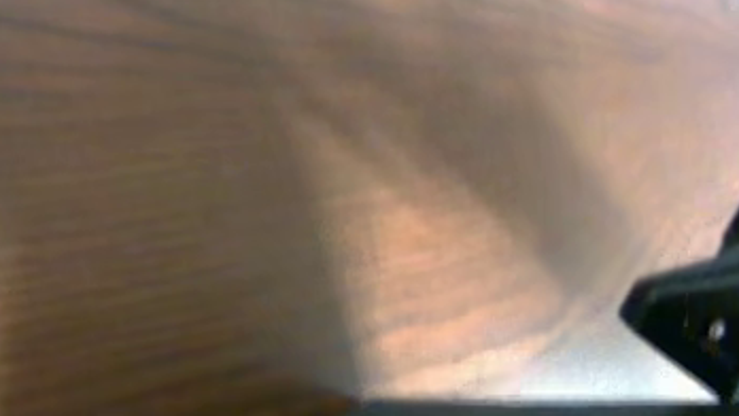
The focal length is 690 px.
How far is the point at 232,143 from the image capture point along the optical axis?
329 millimetres

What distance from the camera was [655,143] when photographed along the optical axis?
657 mm

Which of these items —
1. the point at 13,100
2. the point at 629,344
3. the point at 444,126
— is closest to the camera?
the point at 13,100

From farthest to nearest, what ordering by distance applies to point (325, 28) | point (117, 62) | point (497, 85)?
point (497, 85), point (325, 28), point (117, 62)

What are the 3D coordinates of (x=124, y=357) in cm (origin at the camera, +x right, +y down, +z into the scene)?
(-10.0, 6.1, 26.8)

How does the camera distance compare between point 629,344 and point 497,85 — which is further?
point 629,344

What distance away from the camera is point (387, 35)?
1.397 ft

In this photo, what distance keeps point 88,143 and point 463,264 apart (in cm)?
24.5

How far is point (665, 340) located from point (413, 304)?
0.181m

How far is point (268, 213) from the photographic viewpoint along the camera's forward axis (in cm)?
33.7

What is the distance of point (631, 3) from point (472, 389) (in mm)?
420

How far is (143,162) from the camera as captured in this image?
11.51 inches

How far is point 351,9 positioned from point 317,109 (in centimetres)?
7.1

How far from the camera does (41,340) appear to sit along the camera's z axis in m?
0.245

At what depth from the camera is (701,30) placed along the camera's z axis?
782 millimetres

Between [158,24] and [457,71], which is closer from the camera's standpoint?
[158,24]

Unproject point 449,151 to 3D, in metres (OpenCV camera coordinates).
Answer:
(0.047, -0.034, 0.447)

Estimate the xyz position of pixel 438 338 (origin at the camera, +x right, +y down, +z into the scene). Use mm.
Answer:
(39, 76, 408)

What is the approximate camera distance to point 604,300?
1.800 ft

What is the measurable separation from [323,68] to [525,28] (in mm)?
214

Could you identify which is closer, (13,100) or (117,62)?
(13,100)

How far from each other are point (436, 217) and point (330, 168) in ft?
0.281

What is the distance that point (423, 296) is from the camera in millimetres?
406
